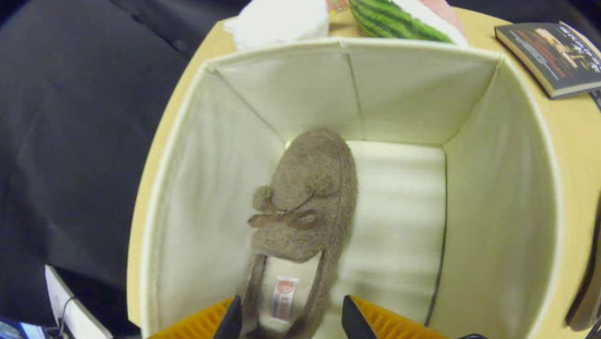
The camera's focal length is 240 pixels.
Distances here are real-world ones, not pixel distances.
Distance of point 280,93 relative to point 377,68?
Estimated: 3.1 in.
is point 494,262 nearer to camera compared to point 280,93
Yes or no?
yes
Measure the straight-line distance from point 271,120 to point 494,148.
Approximately 7.7 in.
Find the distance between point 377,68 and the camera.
Depth: 5.3 in.
